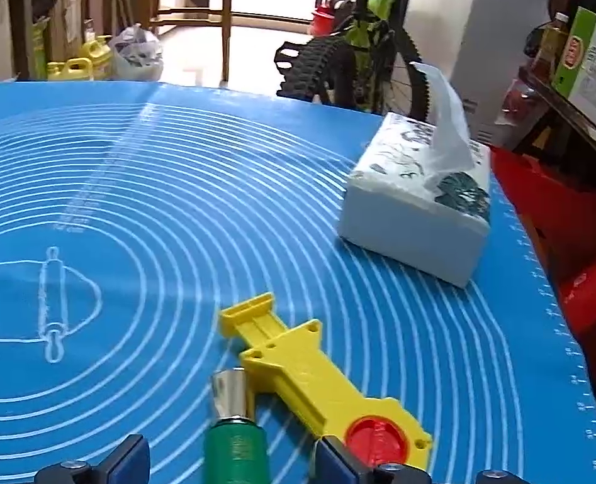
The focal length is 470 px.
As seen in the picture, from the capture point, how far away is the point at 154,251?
0.866 feet

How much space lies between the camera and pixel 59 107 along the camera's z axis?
0.419 meters

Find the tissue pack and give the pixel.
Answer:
(418, 211)

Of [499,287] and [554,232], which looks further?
[554,232]

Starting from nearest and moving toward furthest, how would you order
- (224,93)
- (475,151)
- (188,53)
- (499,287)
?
(499,287) → (475,151) → (224,93) → (188,53)

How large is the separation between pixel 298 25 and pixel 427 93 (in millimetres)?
1742

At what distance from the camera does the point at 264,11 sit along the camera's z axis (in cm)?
276.0

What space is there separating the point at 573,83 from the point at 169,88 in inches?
31.38

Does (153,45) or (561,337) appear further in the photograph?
(153,45)

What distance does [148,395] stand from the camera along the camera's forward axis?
0.617 ft

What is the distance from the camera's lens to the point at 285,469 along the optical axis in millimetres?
172

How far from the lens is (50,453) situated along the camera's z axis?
0.156 m

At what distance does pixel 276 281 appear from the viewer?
10.22 inches

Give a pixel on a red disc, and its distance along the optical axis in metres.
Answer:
(375, 442), 0.164 metres

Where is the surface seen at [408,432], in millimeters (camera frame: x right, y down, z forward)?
(44, 72, 168)

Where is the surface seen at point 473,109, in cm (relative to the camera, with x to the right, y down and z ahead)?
(50.8, -39.9, 126.2)

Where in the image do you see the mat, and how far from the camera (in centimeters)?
(128, 198), 30.3 centimeters

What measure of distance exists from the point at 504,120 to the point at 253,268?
1088 millimetres

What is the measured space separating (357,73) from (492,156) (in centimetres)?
35.2

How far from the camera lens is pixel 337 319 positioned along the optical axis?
246 mm
